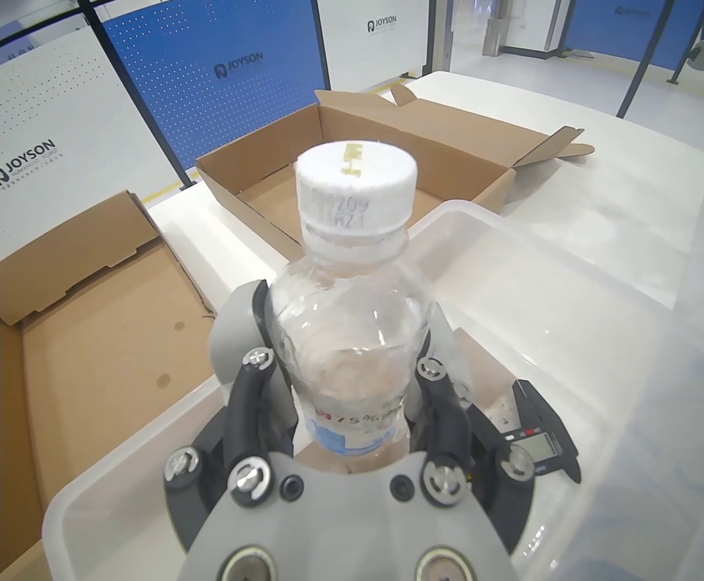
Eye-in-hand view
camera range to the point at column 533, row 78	264 centimetres
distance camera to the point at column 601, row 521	15 centimetres
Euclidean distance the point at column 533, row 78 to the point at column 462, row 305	390 centimetres
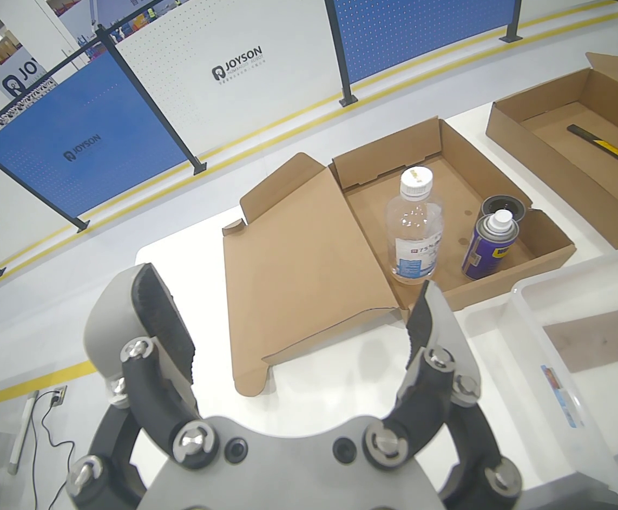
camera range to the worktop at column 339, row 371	36 centimetres
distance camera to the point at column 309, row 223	46 centimetres
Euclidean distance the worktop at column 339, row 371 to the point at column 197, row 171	246 centimetres
